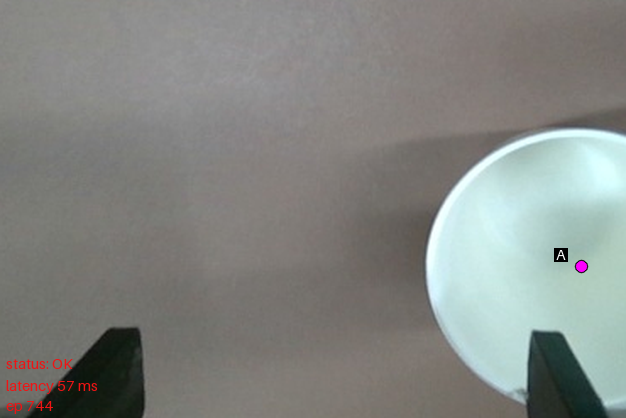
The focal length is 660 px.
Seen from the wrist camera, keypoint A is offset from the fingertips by 3.4in right.
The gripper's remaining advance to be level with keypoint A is 3.1in.
